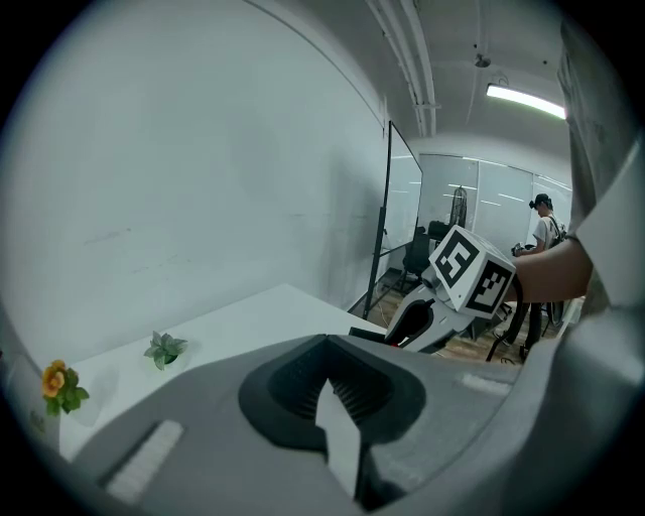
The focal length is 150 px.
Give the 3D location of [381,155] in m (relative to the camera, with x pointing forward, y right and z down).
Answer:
(1.407, 0.630, -1.123)

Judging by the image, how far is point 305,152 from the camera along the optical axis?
65.9 cm

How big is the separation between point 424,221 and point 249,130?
276.4 centimetres

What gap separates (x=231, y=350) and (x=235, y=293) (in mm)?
265

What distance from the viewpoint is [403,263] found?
87.14 inches

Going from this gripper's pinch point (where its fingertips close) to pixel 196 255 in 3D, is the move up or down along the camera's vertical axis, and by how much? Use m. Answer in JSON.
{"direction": "up", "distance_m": 0.064}

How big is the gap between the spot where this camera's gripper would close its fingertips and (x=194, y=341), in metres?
0.456

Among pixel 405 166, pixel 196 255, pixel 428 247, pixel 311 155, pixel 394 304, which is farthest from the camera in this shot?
pixel 428 247

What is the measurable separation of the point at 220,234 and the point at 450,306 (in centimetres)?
61.3

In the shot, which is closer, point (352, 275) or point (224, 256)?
point (224, 256)

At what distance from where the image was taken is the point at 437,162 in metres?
1.938

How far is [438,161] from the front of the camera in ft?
6.303

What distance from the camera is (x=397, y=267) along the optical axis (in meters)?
2.773

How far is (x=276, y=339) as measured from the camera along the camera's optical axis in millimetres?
384

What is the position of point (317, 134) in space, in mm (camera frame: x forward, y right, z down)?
(680, -29, -667)

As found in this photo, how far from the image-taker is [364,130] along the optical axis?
1035 mm

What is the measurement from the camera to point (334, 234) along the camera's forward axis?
1017 millimetres

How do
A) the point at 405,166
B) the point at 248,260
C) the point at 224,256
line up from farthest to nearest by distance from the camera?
the point at 405,166 → the point at 248,260 → the point at 224,256

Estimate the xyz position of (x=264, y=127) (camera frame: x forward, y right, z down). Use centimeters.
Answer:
(46.2, -23.0, -51.5)

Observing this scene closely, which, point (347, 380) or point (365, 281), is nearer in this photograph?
point (347, 380)

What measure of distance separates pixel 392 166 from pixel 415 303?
94.1cm

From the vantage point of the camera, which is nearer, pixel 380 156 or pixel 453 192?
pixel 380 156

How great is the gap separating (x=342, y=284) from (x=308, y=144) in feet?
3.438

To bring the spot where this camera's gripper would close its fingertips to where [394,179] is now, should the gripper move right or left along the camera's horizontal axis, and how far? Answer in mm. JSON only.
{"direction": "right", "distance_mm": 460}

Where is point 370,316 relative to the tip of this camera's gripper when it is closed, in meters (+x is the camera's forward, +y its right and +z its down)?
(1.444, 0.503, 0.580)

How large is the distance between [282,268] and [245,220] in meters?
0.294

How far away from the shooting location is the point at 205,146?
1.095 ft
